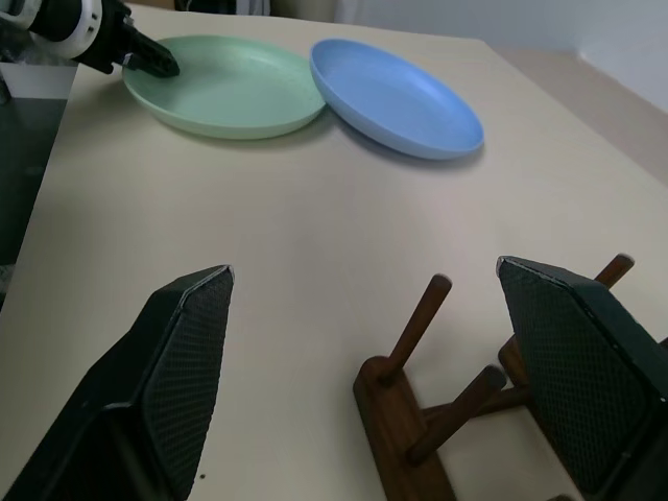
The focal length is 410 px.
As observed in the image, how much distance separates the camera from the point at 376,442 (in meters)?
0.19

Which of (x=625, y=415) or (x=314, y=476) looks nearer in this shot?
(x=625, y=415)

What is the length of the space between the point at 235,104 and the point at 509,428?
0.35 m

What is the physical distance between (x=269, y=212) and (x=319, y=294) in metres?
0.08

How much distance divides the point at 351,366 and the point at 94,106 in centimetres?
32.2

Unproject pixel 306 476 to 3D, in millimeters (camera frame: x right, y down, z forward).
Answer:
(-11, 102, 185)

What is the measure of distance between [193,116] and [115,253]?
16.8cm

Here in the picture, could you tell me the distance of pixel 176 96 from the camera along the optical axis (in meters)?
0.39

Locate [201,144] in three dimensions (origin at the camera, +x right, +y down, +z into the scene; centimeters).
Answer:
(-10.8, -8.9, 34.6)

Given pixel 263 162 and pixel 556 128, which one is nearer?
pixel 263 162

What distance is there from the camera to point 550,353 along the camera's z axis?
0.08 metres

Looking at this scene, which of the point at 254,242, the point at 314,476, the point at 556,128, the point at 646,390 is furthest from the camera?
the point at 556,128

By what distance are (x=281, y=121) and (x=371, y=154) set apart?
0.09m

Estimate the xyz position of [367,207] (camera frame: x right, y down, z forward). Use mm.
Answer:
(30, -34, 327)

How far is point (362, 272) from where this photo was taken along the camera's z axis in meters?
0.27

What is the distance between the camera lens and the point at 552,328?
0.08 meters

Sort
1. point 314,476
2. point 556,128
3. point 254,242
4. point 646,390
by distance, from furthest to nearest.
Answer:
point 556,128
point 254,242
point 314,476
point 646,390

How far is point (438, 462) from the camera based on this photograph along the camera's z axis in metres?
0.18

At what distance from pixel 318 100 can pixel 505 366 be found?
0.30 m

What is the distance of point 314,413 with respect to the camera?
205mm

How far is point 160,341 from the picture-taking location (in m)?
0.06

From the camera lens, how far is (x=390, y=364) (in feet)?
0.67

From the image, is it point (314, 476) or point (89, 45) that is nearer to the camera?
point (314, 476)
